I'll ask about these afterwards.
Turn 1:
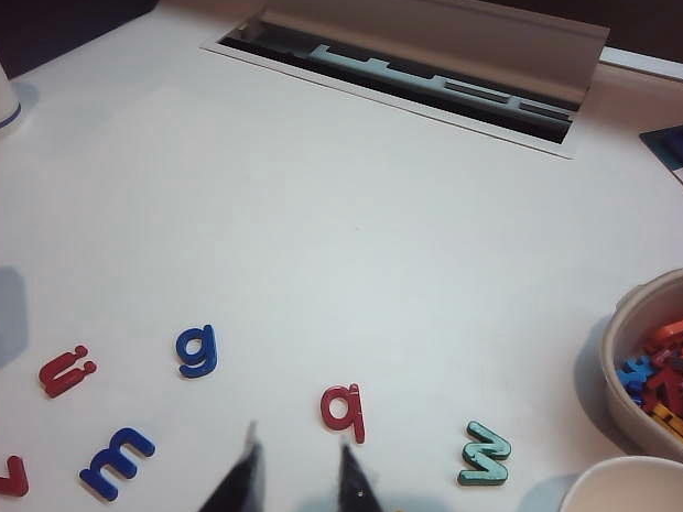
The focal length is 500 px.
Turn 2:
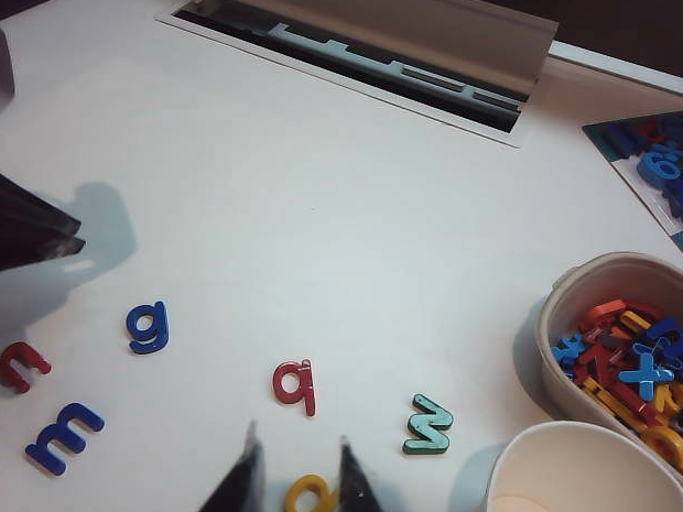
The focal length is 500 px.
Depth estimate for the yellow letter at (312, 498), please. Estimated at 254 mm.
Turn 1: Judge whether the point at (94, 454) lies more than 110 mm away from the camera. yes
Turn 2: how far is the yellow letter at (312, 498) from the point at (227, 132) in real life Close to 295 mm.
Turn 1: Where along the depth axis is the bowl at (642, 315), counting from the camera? Close to 274 mm.
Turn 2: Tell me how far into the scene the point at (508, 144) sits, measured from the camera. Maybe 429 mm.
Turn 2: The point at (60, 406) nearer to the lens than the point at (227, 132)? yes
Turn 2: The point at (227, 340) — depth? Close to 307 mm.
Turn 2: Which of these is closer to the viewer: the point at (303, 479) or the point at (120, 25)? It's the point at (303, 479).
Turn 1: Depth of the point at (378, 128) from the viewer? About 446 mm from the camera.
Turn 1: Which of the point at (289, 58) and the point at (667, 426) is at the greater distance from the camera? The point at (289, 58) is further.
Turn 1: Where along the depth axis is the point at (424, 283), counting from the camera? About 337 mm.
